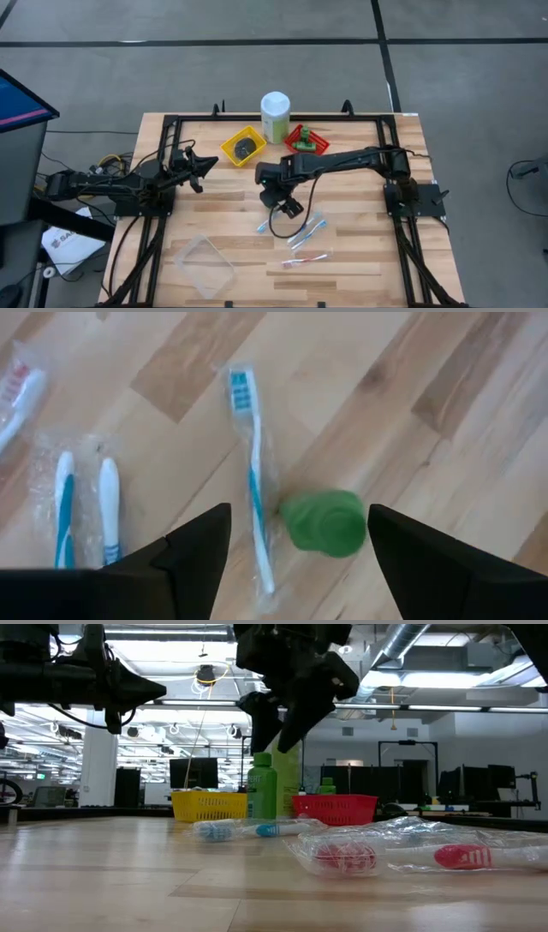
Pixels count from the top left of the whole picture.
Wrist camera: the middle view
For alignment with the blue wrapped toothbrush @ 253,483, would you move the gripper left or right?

To line up with the blue wrapped toothbrush @ 253,483, the gripper must shift left.

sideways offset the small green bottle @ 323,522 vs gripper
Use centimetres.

Measured left/right from the fingertips, the small green bottle @ 323,522 sits 1.0 centimetres to the right.

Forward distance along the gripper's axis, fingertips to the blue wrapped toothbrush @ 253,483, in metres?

To be level with the blue wrapped toothbrush @ 253,483, the gripper must still advance 0.086 metres.

